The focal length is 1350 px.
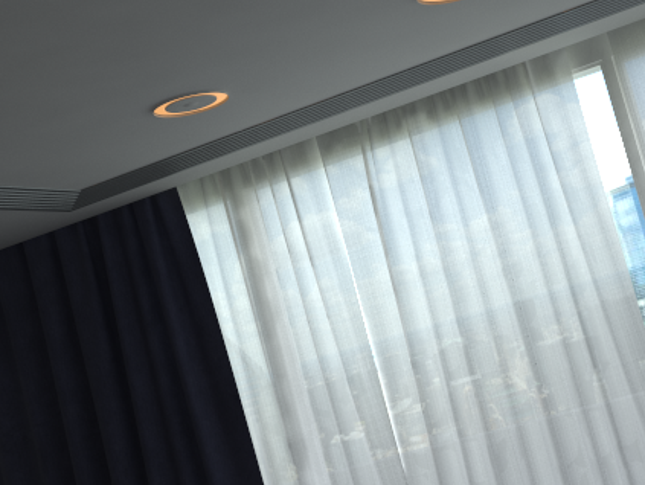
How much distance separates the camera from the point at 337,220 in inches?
217

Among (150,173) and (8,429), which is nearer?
(150,173)

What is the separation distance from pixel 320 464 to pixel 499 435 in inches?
32.0

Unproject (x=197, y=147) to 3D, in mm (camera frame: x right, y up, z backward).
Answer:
(-460, 356, -5084)

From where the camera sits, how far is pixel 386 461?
541 centimetres

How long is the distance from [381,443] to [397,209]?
938mm

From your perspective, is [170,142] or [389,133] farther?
[389,133]

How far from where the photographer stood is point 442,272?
210 inches

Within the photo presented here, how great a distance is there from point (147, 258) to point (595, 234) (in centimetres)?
198

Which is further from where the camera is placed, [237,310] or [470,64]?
[237,310]

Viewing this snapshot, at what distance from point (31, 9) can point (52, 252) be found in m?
2.95

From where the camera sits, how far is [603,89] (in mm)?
5100

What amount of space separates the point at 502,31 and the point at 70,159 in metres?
1.56

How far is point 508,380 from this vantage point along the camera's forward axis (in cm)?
515

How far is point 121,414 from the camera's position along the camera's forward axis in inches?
232

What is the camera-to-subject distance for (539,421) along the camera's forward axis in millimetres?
5153

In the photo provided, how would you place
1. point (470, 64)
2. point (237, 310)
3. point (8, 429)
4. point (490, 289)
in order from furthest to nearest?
point (8, 429) > point (237, 310) > point (490, 289) > point (470, 64)

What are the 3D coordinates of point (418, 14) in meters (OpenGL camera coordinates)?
(0.29, 0.69, -4.05)

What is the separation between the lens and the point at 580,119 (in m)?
5.04

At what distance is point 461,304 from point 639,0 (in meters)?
1.39

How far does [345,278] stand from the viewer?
216 inches

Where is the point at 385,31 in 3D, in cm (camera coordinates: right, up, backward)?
(19, 65, -414)

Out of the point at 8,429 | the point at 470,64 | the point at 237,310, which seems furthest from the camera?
the point at 8,429
